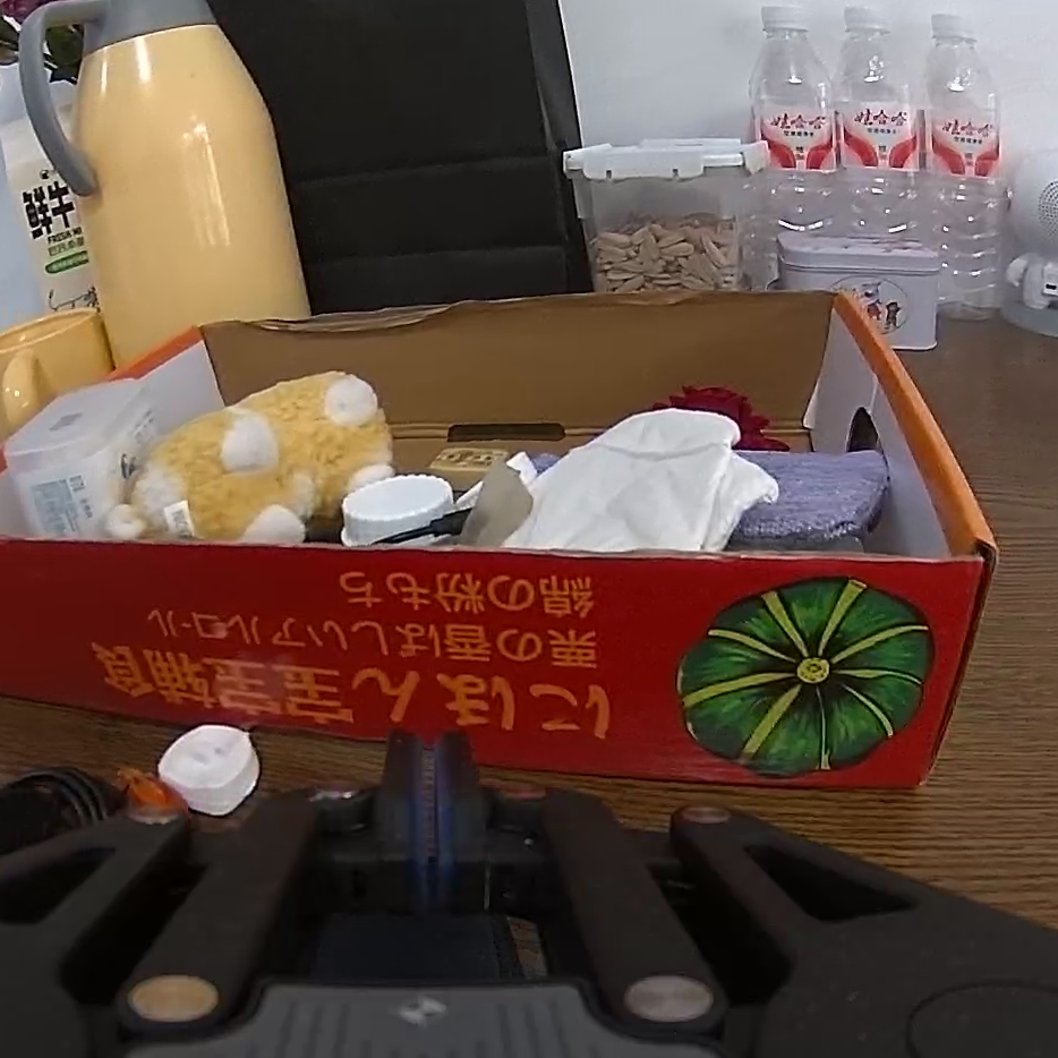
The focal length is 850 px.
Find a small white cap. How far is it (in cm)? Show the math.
Pixel: (401, 504)
Opposite edges: (343, 522), (451, 487)
Apparent size = √((451 − 343)² + (522 − 487)²) = 114 px
Real size ≈ 3.8 cm
Distance = focal length × real size ÷ apparent size = 850 × 3.8 ÷ 114 = 28.3 cm
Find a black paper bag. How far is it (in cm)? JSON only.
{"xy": [401, 44], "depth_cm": 49.7}
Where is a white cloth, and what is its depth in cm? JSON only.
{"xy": [665, 478], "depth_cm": 21.4}
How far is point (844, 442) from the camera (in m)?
0.30
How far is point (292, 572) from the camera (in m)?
0.20
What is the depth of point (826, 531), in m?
0.18
